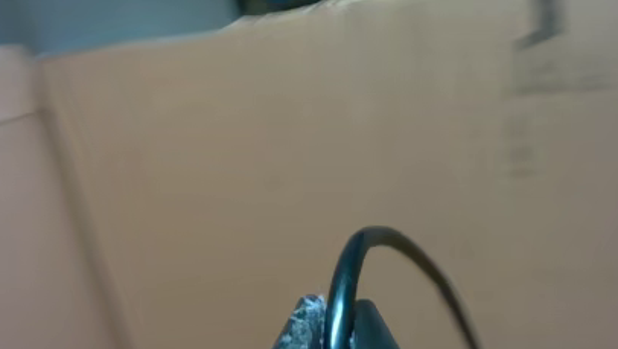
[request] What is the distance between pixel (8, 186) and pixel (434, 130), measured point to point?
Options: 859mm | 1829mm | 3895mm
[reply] 859mm
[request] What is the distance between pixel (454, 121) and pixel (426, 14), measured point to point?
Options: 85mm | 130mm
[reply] 130mm
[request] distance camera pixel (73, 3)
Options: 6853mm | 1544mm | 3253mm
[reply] 3253mm
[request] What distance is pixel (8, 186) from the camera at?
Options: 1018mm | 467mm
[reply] 1018mm
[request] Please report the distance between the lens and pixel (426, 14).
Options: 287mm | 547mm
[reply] 547mm
